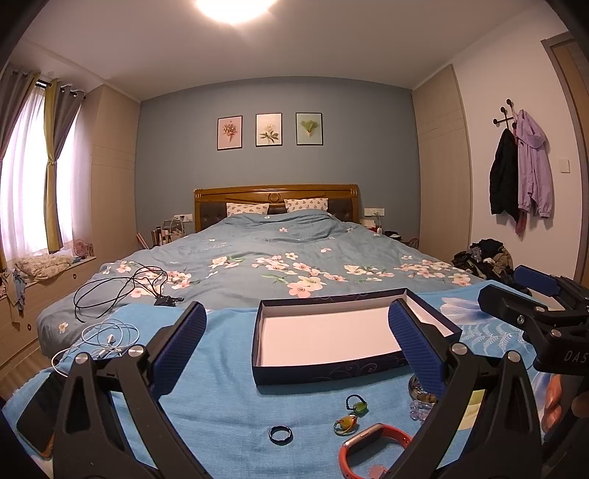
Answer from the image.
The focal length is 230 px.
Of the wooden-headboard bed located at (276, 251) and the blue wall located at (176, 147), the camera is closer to the wooden-headboard bed.
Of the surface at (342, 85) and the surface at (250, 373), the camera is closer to the surface at (250, 373).
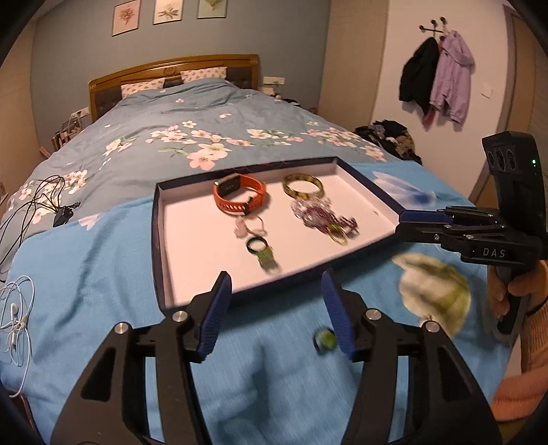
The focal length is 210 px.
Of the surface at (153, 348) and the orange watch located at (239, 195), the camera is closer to the surface at (153, 348).
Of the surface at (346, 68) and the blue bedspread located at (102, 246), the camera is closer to the blue bedspread located at (102, 246).
